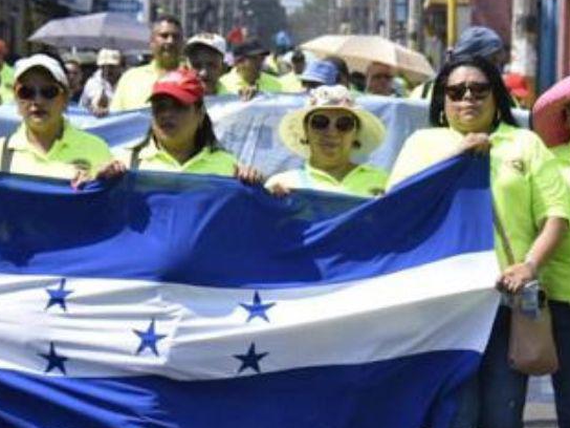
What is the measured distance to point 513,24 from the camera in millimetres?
28475

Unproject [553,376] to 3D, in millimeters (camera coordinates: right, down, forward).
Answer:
(1021, 615, 8994)

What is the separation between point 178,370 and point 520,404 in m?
1.30

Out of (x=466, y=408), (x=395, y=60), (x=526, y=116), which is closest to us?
(x=466, y=408)

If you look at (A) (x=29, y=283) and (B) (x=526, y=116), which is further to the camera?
(B) (x=526, y=116)

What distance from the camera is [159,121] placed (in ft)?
29.9

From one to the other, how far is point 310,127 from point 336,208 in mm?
437

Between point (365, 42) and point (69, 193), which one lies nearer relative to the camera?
point (69, 193)

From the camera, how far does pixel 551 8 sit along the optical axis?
45953 mm

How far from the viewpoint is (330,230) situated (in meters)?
9.10

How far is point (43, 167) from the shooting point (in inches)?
364

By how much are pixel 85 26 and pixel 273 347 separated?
889 inches

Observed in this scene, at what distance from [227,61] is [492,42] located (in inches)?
450

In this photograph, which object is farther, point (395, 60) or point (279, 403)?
point (395, 60)

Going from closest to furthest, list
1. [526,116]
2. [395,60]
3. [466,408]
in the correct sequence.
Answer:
[466,408] < [526,116] < [395,60]

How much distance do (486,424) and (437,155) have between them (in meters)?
1.05

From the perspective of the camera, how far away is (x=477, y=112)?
8967mm

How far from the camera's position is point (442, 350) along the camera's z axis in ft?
29.4

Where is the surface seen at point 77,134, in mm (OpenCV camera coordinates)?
(-833, -317, 9484)

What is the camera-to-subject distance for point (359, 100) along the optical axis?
1519 centimetres

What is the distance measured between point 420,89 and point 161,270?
899cm

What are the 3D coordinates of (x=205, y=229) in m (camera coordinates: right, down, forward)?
(-0.30, 0.06, 9.06)

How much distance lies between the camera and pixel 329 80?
17.1 meters
